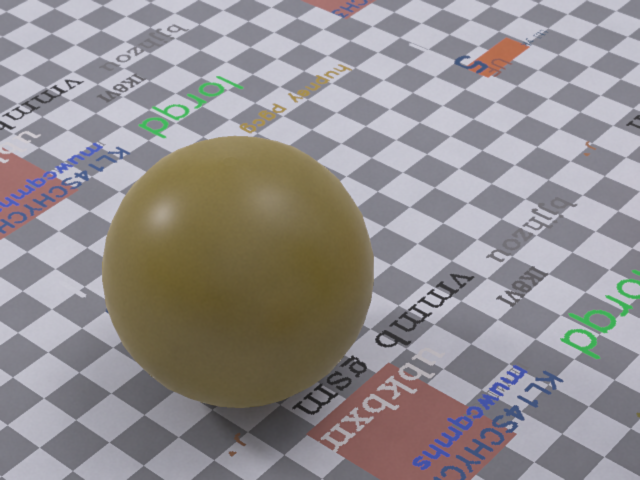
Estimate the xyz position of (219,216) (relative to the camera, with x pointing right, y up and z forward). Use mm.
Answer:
(-25, 6, 367)

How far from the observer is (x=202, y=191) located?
0.371 meters

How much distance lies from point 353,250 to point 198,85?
0.571 ft

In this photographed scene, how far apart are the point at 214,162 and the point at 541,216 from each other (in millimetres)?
137

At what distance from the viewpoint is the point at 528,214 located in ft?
1.558

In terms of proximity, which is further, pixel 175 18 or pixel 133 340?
pixel 175 18

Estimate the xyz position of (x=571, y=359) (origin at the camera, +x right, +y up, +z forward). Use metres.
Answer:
(0.071, -0.034, 0.423)

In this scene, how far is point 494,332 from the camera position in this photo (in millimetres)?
433

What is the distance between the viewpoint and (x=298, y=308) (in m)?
0.369

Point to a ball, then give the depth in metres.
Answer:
(238,271), 0.364 metres

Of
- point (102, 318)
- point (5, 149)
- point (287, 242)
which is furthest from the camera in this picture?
point (5, 149)

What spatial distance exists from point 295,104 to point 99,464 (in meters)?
0.176

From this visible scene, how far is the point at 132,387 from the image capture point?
0.419 m

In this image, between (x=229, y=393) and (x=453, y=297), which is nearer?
(x=229, y=393)

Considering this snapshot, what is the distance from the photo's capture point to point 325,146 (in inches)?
19.93

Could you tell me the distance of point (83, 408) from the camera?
413mm

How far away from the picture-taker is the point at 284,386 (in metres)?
0.383

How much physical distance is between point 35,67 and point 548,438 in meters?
0.252
